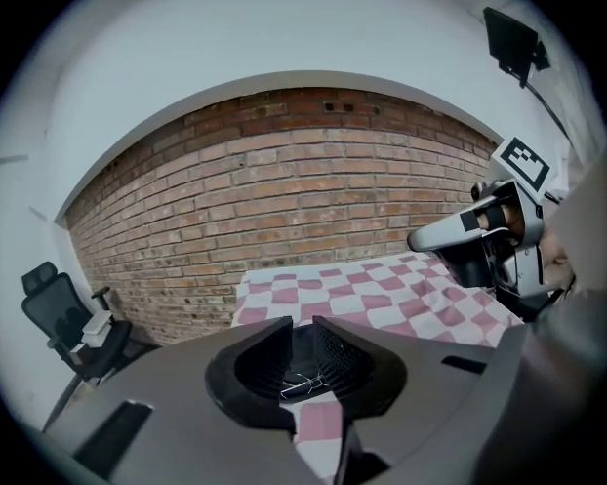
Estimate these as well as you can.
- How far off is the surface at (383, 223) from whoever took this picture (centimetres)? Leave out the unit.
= 58.7
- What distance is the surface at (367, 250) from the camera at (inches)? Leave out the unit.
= 24.5
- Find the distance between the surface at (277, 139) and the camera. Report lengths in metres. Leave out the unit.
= 0.459
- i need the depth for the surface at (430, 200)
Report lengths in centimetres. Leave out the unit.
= 56.3
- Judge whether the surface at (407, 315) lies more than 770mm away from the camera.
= nope
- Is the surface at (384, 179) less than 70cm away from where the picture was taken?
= yep
